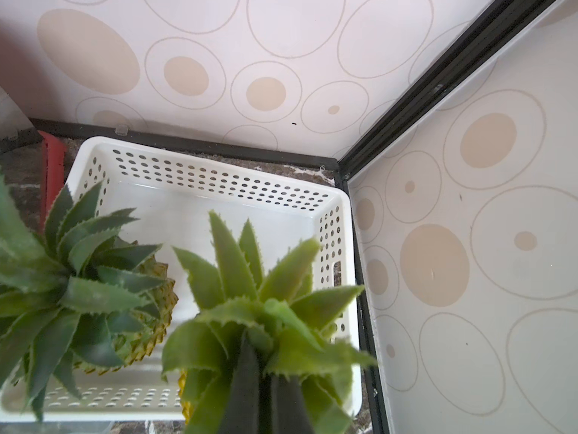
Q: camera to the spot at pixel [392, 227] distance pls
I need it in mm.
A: 443 mm
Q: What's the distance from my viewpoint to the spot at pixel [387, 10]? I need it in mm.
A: 284 mm
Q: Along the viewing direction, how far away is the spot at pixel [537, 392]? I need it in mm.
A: 264 mm
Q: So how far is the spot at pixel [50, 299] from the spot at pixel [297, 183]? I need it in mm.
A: 280 mm
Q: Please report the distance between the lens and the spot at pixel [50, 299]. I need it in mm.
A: 111 mm
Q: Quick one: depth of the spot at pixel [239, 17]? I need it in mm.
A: 270 mm
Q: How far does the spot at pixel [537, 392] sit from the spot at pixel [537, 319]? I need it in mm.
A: 63 mm
